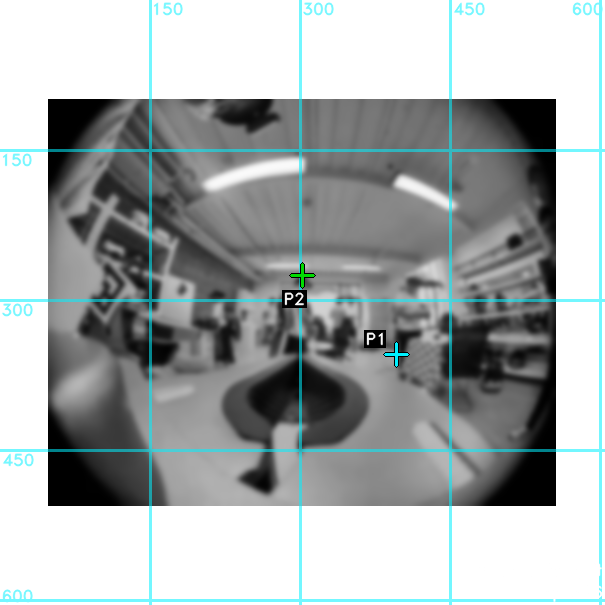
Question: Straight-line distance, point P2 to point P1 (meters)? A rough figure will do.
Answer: 4.4

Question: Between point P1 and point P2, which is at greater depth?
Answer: point P2

